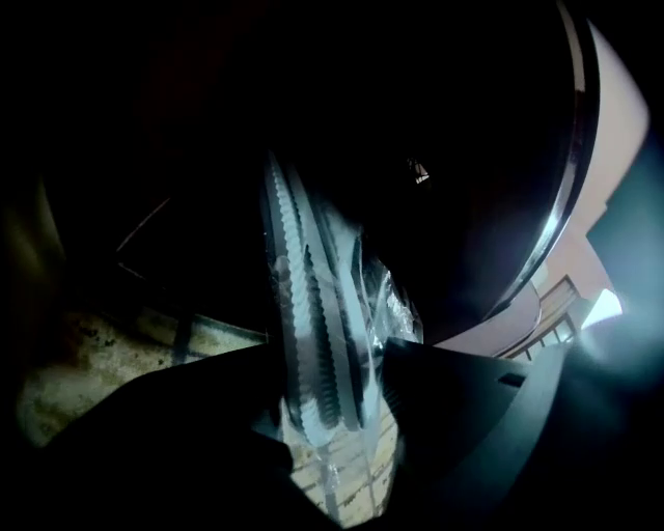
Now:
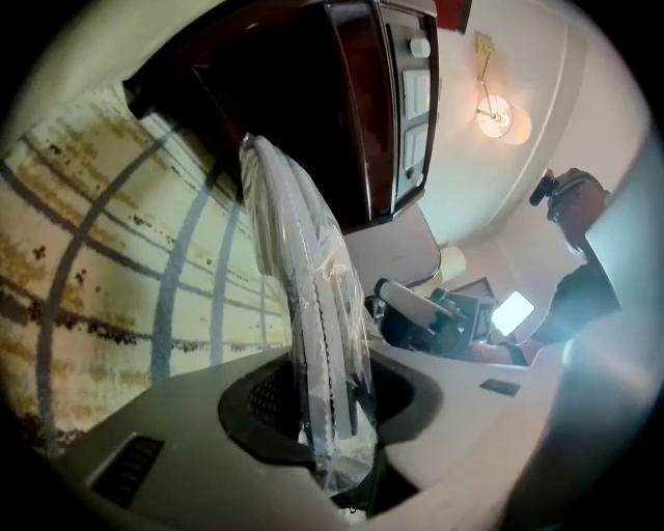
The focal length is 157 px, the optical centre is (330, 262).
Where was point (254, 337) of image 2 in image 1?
[360, 479]
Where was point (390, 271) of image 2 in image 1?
[486, 338]
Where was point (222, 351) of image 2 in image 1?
[338, 509]
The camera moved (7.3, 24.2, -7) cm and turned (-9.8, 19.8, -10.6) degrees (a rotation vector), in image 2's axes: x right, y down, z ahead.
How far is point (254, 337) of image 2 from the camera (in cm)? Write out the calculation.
Match in image 1: (360, 479)
Lens distortion: too large to triangulate
Estimated depth ≈ 28.6 cm
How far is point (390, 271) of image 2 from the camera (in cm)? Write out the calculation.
Match in image 1: (486, 338)
Lens distortion: too large to triangulate
Estimated depth ≈ 69.0 cm
